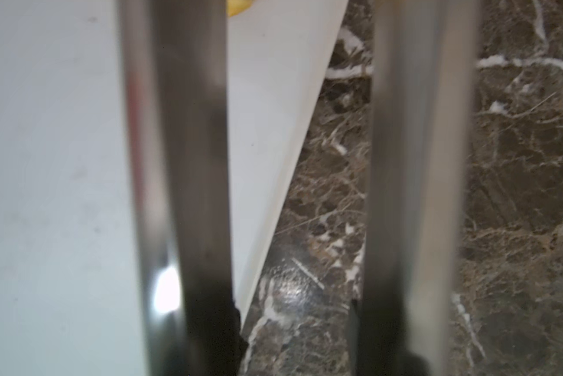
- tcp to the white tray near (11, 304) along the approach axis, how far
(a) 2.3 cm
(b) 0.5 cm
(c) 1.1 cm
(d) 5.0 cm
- d
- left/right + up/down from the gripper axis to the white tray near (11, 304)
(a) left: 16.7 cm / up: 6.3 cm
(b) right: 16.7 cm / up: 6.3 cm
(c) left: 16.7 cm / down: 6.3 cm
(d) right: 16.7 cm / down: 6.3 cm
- c
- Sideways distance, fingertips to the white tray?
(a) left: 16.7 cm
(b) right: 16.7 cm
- a
